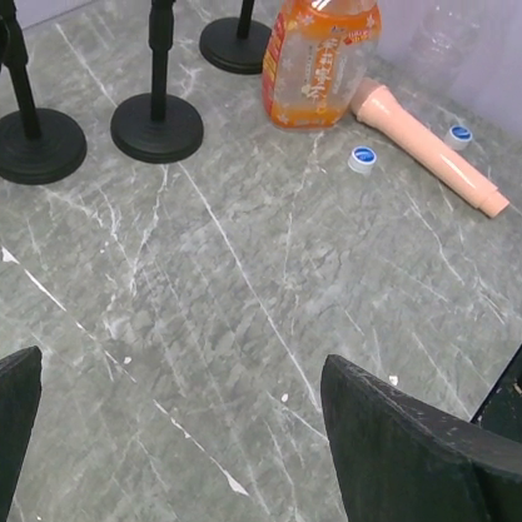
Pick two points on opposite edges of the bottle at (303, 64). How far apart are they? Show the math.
Actual size ≈ 11.5 cm
Endpoints: (264, 64), (367, 64)
Size in the image = 367 − 264 = 103 px
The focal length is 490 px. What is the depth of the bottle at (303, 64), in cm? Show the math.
Distance from the camera = focal length × actual size / size in the image = 490 × 11.5 / 103 = 54.7 cm
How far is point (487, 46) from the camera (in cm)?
64.8
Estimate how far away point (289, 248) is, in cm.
51.5
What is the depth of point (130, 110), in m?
0.57
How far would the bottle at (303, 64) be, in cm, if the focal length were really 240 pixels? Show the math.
Distance from the camera = focal length × actual size / size in the image = 240 × 11.5 / 103 = 26.8 cm
